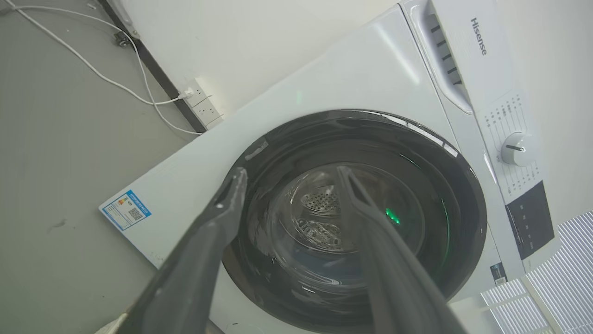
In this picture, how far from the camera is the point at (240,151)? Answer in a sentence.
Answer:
The point at (240,151) lies at roughly 415mm from the camera.
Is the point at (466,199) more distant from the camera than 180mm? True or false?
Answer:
True
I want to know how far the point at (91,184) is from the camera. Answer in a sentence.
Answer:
The image puts the point at (91,184) at a depth of 556mm.
